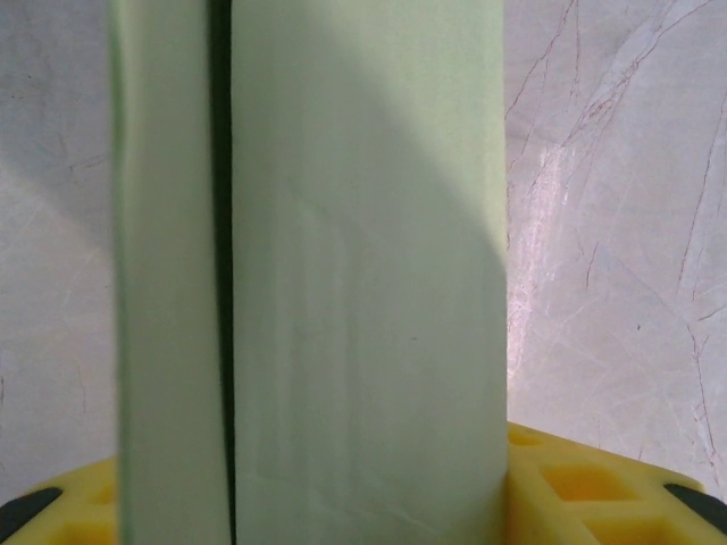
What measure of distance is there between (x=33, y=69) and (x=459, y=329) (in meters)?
0.17

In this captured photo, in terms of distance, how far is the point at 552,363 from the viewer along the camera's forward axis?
0.17 m

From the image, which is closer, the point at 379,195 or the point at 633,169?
the point at 379,195

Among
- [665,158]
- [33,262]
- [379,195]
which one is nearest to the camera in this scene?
[379,195]

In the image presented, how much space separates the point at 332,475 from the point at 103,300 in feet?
0.43

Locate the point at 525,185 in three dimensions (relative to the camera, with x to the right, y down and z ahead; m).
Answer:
(0.064, -0.034, 0.169)

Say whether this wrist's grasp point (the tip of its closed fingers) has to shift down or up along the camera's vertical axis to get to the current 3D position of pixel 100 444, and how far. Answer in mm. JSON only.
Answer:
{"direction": "down", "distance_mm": 25}

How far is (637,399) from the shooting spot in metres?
0.17

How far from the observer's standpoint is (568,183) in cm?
17.1

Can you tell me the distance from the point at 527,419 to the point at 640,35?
156 millimetres

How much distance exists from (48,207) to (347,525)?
0.15 metres

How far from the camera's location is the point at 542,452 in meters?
0.07

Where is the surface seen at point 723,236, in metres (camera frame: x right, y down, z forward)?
(0.147, -0.015, 0.177)

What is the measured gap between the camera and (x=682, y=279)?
0.18 metres

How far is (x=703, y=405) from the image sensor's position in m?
0.18

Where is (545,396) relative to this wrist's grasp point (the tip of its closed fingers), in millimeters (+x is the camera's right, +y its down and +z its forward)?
(72, 12, 78)

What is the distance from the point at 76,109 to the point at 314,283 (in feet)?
0.48

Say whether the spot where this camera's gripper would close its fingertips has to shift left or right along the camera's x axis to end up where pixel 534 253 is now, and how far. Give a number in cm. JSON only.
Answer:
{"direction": "right", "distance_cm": 6.7}

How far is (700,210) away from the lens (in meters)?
0.18

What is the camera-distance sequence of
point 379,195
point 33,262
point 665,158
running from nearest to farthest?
point 379,195 → point 33,262 → point 665,158

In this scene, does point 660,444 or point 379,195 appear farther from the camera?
point 660,444

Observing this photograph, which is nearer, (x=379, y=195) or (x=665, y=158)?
(x=379, y=195)

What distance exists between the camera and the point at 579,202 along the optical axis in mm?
171

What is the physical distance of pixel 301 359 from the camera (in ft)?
0.19

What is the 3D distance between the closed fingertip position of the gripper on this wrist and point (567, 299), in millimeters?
115

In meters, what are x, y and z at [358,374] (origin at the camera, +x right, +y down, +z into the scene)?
(0.000, 0.013, 0.058)

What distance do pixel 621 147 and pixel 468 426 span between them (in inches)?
6.24
